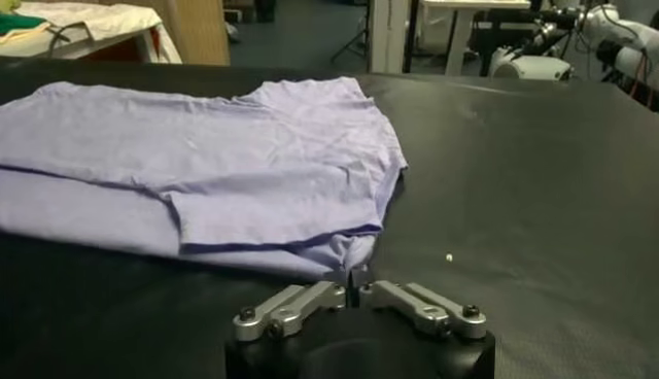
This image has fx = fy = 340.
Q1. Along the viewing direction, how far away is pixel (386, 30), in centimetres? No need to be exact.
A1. 118 centimetres or so.

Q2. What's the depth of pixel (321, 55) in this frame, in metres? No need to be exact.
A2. 3.38 metres or so.

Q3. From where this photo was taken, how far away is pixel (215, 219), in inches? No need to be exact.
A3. About 11 inches from the camera.

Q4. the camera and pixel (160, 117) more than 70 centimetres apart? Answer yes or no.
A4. no

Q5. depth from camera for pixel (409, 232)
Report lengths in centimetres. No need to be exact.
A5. It's roughly 29 centimetres from the lens.

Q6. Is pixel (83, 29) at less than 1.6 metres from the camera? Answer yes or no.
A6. yes

